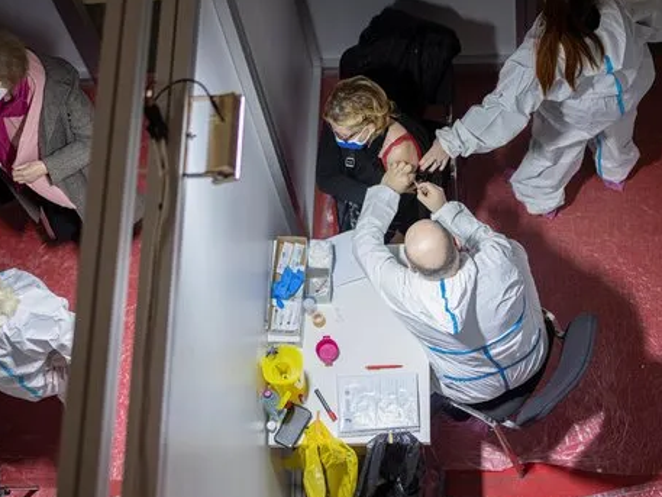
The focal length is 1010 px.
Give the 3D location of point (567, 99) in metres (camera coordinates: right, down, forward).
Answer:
(0.75, -0.47, 3.24)

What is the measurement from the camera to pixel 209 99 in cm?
225

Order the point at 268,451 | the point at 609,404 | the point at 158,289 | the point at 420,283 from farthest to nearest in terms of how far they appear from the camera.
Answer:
the point at 609,404, the point at 268,451, the point at 420,283, the point at 158,289

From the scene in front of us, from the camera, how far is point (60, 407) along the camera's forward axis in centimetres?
400

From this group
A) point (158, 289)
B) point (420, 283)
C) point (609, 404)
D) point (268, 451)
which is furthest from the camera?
point (609, 404)

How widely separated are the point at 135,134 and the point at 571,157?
196 cm

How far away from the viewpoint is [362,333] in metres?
3.17

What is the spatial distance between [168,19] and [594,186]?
227 centimetres

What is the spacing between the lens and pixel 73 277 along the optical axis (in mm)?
4152

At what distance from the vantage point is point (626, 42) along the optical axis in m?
3.04

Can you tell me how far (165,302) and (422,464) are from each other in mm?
1286

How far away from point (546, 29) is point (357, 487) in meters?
1.48

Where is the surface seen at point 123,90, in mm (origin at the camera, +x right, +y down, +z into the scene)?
(-448, -342, 2172)

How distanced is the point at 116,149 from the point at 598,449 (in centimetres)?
233

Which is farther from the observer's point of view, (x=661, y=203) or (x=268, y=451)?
(x=661, y=203)

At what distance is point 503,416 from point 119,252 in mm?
1598

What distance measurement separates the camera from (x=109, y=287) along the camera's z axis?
2.06 m

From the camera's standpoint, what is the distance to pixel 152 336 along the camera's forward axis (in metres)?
2.17

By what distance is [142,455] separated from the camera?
6.95 ft

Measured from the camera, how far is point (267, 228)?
3.32 metres

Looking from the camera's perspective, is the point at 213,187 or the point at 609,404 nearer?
the point at 213,187

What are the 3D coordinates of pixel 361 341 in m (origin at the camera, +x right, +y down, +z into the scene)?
(0.09, 0.29, 3.16)
